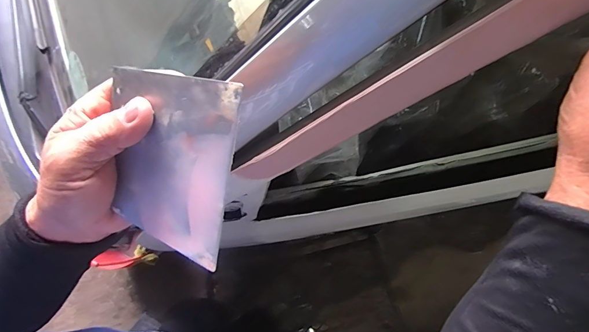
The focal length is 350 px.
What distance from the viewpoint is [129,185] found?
0.763 feet

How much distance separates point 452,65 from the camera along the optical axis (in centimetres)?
22.7

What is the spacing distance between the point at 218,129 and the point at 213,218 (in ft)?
0.19

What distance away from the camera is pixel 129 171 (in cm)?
22.8

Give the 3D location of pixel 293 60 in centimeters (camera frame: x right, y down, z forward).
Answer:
(0.0, -8.1, 26.9)

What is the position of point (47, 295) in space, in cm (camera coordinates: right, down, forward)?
(-22.6, 11.8, 31.9)

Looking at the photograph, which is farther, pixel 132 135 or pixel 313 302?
pixel 313 302

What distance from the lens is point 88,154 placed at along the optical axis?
20.1 centimetres

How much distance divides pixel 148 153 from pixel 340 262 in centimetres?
124.4

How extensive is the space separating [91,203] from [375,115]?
0.20 m

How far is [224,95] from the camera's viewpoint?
0.19 meters

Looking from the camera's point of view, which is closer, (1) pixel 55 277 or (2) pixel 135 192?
(2) pixel 135 192

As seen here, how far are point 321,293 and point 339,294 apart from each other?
0.369 feet

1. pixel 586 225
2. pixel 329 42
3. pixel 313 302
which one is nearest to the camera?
pixel 586 225

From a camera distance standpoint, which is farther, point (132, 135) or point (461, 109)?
point (461, 109)

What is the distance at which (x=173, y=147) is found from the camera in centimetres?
21.0

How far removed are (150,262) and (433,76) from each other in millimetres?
1528

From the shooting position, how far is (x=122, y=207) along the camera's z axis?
9.57 inches

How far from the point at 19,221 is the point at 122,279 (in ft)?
5.80

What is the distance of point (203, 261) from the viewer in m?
0.23

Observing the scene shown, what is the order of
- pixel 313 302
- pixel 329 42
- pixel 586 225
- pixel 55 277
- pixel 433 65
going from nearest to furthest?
pixel 586 225, pixel 433 65, pixel 329 42, pixel 55 277, pixel 313 302

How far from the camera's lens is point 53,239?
0.24 metres

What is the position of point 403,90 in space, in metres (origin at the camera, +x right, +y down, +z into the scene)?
(0.075, -0.052, 0.243)
